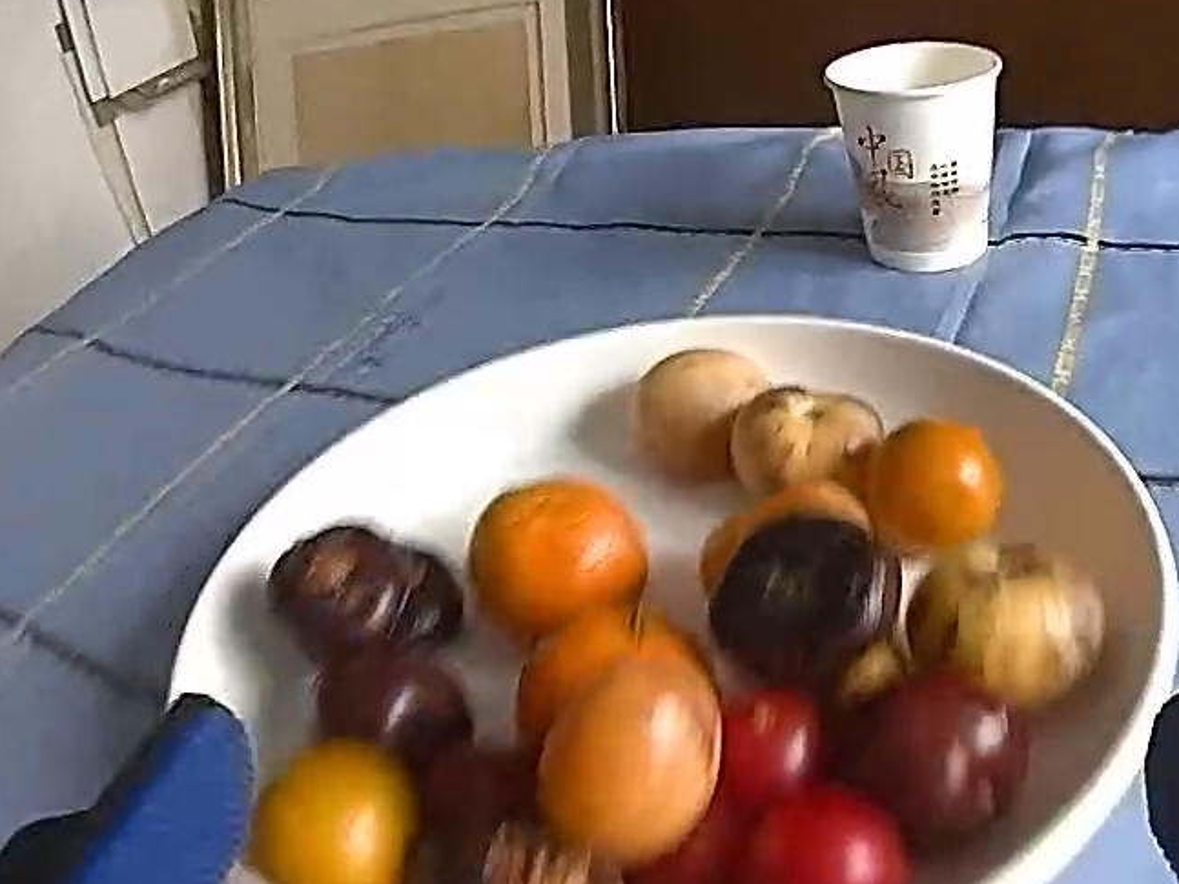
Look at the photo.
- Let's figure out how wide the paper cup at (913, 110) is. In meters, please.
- 0.060 m
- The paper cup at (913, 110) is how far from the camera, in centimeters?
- 42.7 cm
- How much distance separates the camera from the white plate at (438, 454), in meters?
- 0.363 m
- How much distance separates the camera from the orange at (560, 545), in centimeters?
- 28.5 cm
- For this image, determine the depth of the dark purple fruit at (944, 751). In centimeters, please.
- 21.0 cm
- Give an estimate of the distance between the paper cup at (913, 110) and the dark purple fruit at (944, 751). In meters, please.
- 0.284 m
